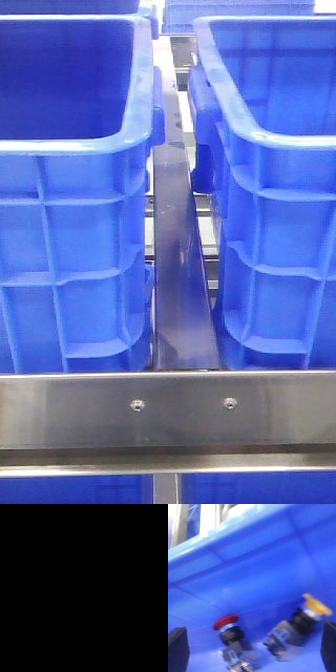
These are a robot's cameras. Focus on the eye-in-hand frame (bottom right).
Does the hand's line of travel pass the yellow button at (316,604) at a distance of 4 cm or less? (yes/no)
No.
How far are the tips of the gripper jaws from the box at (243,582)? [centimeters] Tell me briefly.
Distance from the fingertips to the box at (243,582): 12.9 cm.
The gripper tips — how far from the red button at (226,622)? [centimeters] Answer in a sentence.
Measured at the fingertips, my distance to the red button at (226,622) is 17.8 cm.
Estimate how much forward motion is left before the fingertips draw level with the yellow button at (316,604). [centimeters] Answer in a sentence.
In the gripper's forward direction, the gap from the tips to the yellow button at (316,604) measures 12.2 cm.
